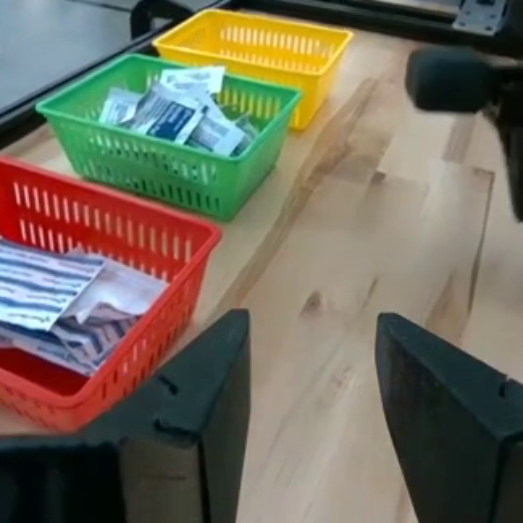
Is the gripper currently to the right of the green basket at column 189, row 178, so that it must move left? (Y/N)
Y

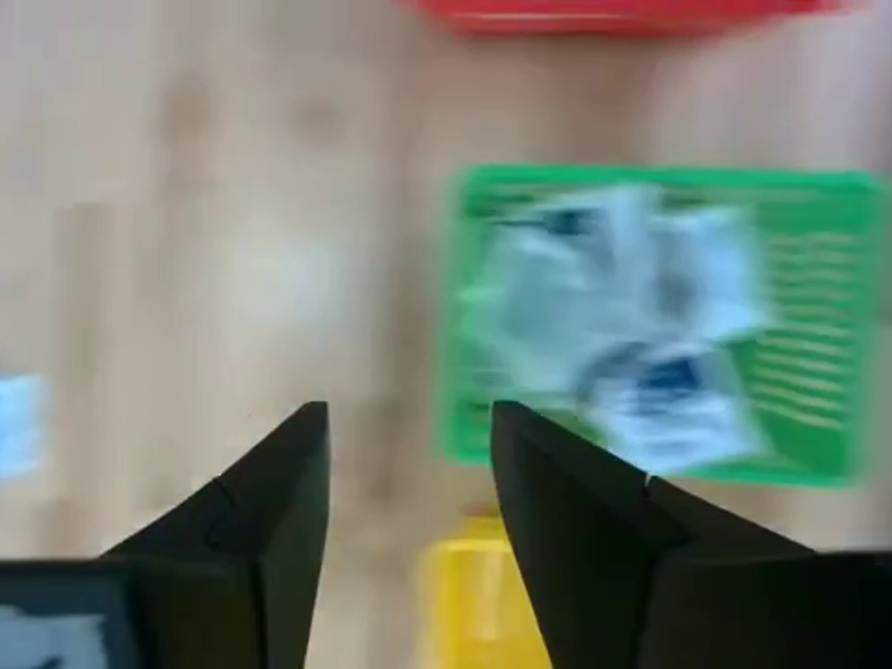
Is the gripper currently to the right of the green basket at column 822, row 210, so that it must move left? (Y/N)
N

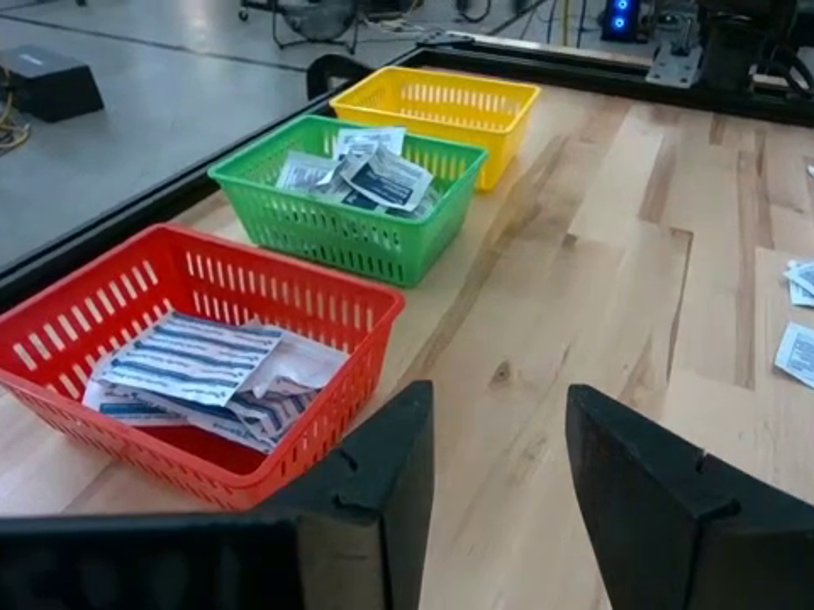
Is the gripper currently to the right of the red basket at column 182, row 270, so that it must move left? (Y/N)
Y

